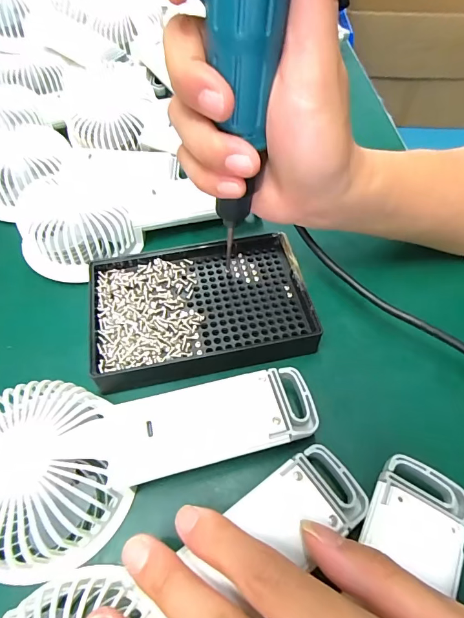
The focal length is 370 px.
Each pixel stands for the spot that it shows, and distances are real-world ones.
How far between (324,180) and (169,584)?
0.182m

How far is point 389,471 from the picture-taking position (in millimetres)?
180

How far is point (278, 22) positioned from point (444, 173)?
0.145 m

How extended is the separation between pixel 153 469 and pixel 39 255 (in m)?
0.175

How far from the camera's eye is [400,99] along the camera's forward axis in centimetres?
153.1

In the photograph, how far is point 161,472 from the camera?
17.8 cm

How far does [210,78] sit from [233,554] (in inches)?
7.45

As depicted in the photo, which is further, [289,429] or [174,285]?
[174,285]

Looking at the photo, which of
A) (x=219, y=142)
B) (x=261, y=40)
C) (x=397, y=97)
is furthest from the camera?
(x=397, y=97)

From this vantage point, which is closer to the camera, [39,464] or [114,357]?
[39,464]

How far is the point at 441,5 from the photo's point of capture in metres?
1.421

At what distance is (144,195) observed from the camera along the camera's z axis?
11.62 inches

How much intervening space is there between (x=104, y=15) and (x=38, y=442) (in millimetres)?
437

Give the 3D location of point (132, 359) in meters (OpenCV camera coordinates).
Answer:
(-0.059, 0.030, 0.217)

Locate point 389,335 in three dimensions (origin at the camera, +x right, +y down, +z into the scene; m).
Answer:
(0.105, 0.018, 0.246)

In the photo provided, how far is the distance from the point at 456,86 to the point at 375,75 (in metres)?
0.335

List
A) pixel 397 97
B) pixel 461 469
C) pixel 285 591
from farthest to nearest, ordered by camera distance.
pixel 397 97 → pixel 461 469 → pixel 285 591

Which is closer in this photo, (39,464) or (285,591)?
(285,591)

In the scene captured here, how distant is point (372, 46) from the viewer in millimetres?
1390

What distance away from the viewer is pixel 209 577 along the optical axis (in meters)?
0.143

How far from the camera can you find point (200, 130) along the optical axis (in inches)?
6.67

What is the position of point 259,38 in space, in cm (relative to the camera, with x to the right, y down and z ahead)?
(1.1, -10.7, 14.5)

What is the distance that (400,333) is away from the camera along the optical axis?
0.808 ft
